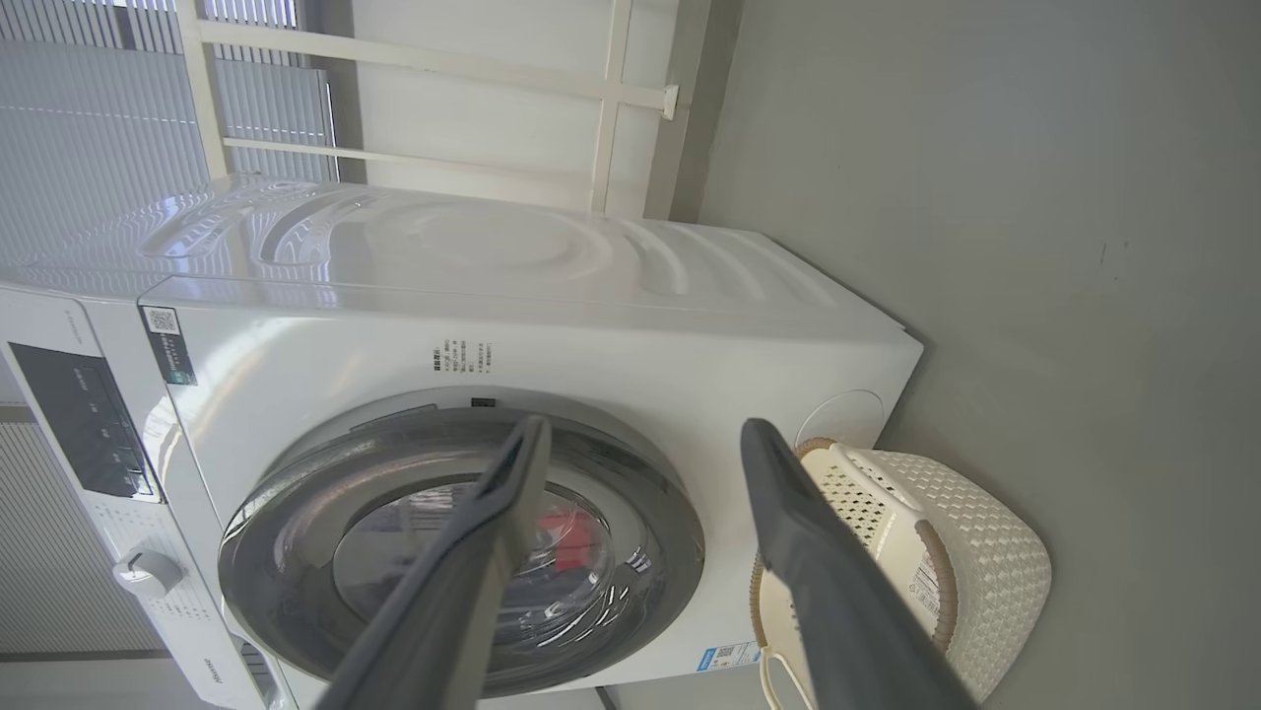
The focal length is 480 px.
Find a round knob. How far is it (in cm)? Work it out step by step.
Pixel: (143, 572)
Endpoints: (129, 553), (168, 592)
Span in the image = √((168 - 129)² + (592 - 553)²) = 55 px
Physical span ≈ 5.3 cm
Depth = focal length · physical span / span in the image = 480 · 5.3 / 55 = 46.3 cm
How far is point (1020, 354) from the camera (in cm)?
38.7
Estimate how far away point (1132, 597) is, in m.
0.301
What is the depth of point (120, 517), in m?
0.406
